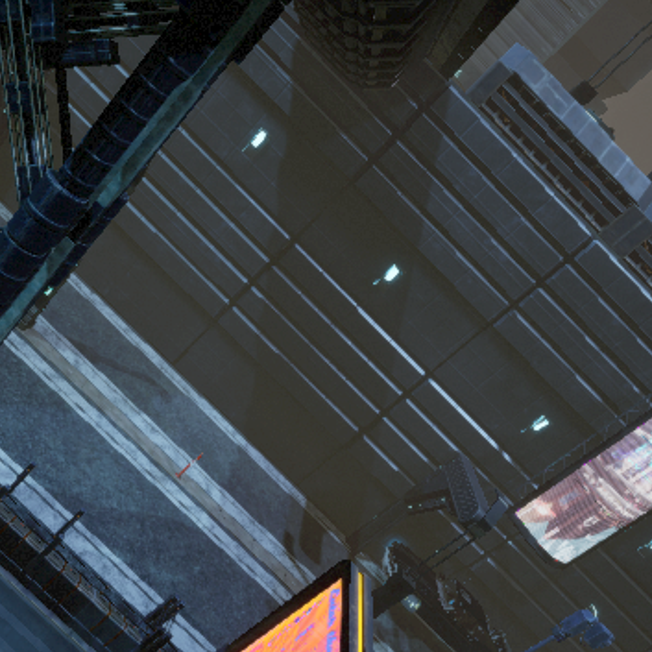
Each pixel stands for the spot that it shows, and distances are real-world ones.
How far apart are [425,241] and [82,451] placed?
446 inches

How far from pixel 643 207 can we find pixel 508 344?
5243 mm

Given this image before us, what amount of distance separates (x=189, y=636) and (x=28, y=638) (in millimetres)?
3666

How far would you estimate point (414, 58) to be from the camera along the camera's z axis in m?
15.5

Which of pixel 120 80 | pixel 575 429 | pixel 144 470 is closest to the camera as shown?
pixel 144 470

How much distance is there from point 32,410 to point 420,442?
12082 mm

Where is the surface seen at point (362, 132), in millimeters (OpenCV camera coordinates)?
(912, -5474, 17559)

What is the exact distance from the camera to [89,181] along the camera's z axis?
4.96 metres

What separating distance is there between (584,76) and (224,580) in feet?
93.4

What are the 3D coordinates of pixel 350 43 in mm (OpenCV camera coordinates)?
(372, -5557, 12262)

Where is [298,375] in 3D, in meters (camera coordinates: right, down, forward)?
(-1.01, 1.68, 19.29)

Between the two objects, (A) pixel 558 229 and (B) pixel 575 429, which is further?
(B) pixel 575 429

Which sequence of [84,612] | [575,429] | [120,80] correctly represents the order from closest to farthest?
[84,612], [120,80], [575,429]

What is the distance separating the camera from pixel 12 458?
11.1m

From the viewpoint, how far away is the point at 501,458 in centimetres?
1960

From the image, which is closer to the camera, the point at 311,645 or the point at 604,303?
the point at 311,645

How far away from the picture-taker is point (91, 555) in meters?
10.9

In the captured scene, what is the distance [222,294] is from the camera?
18872 mm

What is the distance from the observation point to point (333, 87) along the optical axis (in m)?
17.3

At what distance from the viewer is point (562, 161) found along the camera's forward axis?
17988 millimetres

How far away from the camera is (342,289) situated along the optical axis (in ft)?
61.8

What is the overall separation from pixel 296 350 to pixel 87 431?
7504 mm

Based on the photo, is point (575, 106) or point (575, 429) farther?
point (575, 429)
